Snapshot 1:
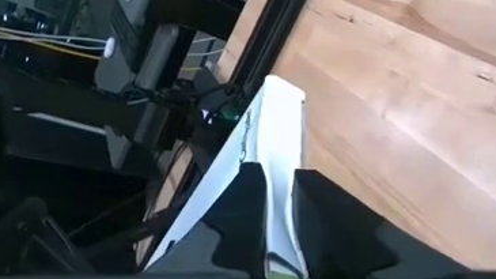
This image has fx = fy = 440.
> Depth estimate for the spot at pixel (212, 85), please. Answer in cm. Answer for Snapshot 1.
75.7 centimetres.
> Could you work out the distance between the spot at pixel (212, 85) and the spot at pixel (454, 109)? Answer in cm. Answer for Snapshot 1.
45.0 centimetres.
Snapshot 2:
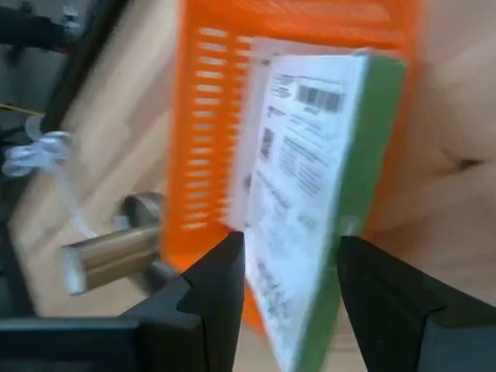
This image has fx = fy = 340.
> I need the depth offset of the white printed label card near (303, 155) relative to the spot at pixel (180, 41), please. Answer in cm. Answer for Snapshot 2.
-4.3 centimetres.
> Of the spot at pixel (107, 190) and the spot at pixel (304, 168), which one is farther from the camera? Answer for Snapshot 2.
The spot at pixel (107, 190).
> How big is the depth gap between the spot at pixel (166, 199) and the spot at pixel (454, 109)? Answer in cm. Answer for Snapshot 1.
48.3 centimetres.
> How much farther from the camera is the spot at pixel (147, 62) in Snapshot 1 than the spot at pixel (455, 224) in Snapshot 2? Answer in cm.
84.1 centimetres.
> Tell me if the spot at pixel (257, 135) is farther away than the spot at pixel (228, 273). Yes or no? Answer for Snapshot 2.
Yes.
